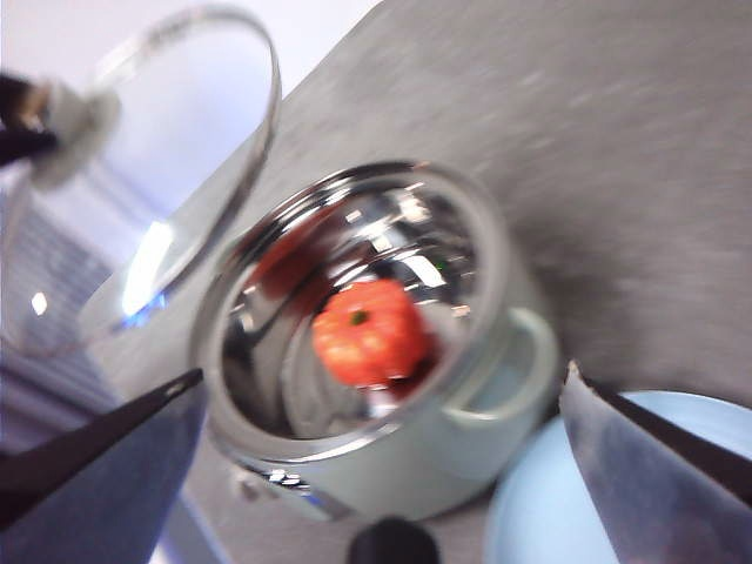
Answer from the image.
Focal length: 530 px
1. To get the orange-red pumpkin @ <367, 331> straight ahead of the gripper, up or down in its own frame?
down
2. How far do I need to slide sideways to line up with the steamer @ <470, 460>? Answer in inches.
2.0 inches to the right
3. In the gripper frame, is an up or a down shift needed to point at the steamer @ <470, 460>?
down
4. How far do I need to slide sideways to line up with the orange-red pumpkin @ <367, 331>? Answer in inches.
0.5 inches to the left
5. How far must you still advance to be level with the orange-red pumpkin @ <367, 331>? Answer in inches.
8.1 inches
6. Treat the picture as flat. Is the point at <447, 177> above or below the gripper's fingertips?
above
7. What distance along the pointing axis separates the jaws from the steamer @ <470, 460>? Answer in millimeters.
140 millimeters
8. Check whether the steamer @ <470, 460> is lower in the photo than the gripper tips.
yes
